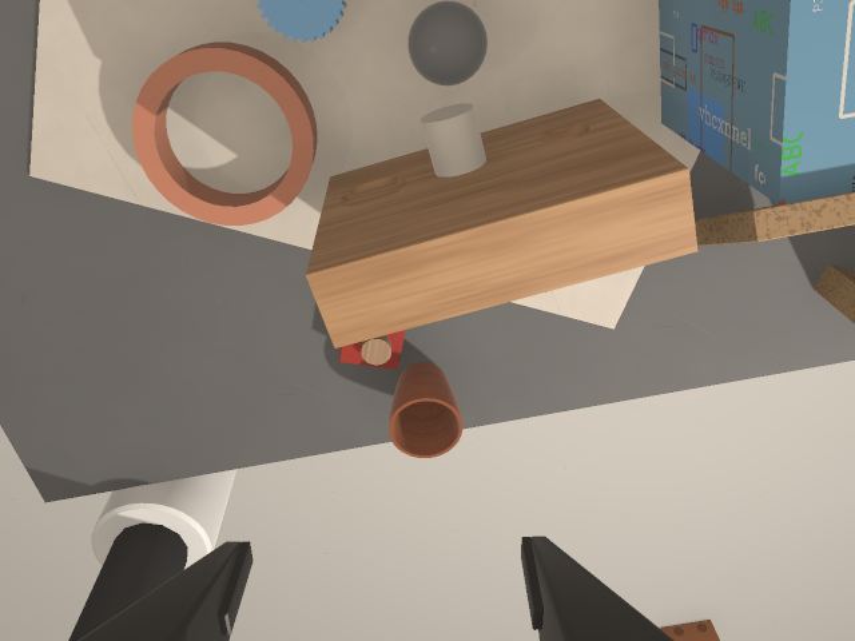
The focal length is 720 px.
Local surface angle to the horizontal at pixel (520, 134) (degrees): 90
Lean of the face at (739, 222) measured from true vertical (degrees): 0
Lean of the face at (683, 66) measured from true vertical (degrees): 0
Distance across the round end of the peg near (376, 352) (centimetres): 2.0
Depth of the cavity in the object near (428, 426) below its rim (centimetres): 5.3
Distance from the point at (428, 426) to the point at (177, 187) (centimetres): 22.7
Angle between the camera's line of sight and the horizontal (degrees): 62
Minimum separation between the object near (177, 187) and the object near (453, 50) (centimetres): 6.4
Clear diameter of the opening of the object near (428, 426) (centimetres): 4.3
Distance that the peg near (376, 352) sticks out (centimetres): 0.8
